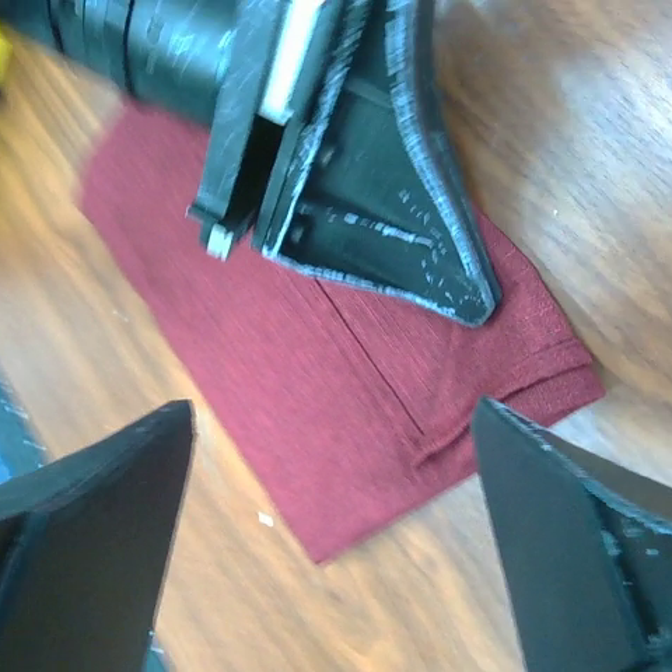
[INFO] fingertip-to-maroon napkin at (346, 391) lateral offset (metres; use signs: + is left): -0.005
